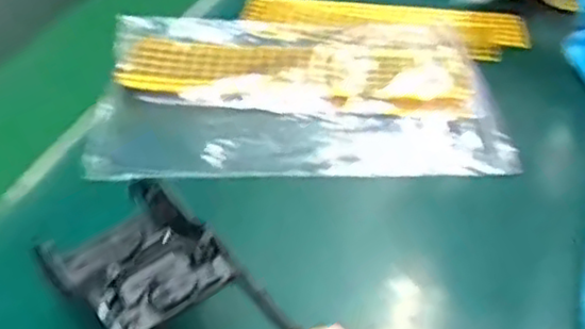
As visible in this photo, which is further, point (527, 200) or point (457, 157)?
point (527, 200)

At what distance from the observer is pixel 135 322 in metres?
0.346

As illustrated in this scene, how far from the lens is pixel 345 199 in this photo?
525mm

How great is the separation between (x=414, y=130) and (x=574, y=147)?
13.4cm

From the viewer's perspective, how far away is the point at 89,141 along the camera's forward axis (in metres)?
0.529

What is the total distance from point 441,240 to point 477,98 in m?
0.113

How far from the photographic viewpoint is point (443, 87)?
21.78 inches

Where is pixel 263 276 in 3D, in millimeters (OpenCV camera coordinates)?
(-22, 82, 541)

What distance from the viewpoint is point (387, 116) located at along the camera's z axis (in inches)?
21.65

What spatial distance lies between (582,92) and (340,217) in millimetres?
214

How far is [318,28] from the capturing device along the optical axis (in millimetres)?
651

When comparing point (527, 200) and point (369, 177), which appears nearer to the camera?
point (369, 177)

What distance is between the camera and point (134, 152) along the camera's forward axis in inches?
20.40

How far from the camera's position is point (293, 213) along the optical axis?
52.2 cm

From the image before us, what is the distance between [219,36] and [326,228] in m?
0.203

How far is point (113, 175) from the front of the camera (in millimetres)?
504

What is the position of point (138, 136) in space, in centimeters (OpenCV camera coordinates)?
(-11.2, -2.0, 53.0)

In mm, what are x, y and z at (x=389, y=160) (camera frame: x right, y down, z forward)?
(68, -3, 519)

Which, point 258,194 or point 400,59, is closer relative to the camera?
point 258,194

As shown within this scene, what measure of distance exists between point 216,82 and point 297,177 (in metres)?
0.110

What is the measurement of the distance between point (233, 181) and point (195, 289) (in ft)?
0.476
